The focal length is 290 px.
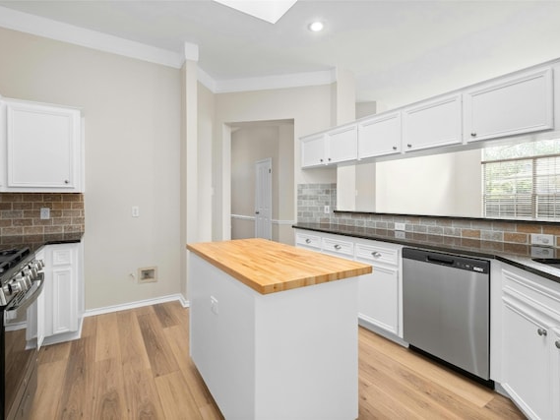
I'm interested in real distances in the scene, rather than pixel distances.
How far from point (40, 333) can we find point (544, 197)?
307 inches

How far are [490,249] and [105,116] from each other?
12.3 ft

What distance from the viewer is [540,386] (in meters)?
1.49

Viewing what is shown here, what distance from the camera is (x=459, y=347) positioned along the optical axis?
2035mm

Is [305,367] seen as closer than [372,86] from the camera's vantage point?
Yes

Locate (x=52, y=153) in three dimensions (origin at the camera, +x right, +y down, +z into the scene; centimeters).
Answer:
(-203, -50, 254)

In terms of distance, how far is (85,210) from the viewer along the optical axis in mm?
3004

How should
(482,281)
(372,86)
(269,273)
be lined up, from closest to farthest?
1. (269,273)
2. (482,281)
3. (372,86)

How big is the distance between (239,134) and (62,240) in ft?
17.2

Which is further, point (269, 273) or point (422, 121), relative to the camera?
point (422, 121)

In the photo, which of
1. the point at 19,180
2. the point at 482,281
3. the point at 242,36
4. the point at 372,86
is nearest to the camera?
the point at 482,281

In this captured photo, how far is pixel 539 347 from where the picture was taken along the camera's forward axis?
1505mm

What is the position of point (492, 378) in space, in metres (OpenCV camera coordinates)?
(1.35, 1.07, 1.87)

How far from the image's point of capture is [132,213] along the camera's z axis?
3.27 meters

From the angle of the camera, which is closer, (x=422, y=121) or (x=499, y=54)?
(x=422, y=121)

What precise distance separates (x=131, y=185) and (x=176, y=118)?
3.25 feet

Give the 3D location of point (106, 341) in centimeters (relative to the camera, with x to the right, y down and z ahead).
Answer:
(-153, 116, 252)

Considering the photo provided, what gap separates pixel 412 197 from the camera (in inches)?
249

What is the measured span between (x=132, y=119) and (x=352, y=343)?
321cm

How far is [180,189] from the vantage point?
3547mm

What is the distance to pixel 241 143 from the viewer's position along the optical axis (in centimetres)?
700

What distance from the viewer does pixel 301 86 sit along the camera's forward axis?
13.6ft

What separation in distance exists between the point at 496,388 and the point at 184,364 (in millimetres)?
2149
